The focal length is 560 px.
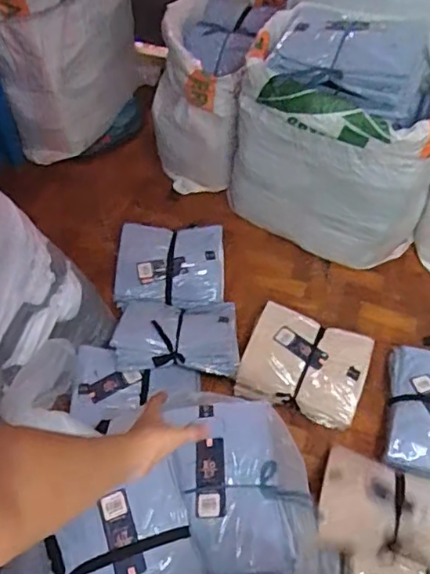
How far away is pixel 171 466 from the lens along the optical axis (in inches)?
35.95

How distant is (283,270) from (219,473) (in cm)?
64.6

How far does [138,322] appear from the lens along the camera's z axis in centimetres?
125.1

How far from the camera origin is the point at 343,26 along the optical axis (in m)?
1.10

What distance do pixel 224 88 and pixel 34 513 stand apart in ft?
3.52

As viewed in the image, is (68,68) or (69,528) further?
(68,68)

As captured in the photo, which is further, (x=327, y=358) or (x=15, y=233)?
(x=327, y=358)

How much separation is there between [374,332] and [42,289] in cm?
78.1

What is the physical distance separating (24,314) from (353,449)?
0.74m

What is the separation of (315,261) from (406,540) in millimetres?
686

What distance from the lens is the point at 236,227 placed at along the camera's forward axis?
1.50 m

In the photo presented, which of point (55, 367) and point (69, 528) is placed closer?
point (69, 528)

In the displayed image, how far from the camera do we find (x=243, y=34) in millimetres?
1397

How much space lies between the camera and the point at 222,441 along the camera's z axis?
36.88 inches

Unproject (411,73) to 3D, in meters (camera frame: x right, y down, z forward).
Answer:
(0.364, -0.397, 1.034)

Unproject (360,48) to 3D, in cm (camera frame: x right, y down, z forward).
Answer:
(27.7, -45.5, 105.6)

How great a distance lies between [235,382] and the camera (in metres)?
1.22

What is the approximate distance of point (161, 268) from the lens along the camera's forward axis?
135.5cm

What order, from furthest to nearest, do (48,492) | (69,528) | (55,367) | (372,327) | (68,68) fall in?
1. (68,68)
2. (372,327)
3. (55,367)
4. (69,528)
5. (48,492)

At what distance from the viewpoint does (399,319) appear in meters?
1.37

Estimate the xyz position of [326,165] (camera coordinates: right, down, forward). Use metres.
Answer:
(0.234, -0.256, 1.179)

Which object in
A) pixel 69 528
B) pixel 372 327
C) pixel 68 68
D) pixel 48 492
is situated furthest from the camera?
pixel 68 68

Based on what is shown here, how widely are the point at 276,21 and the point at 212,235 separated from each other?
0.51 m
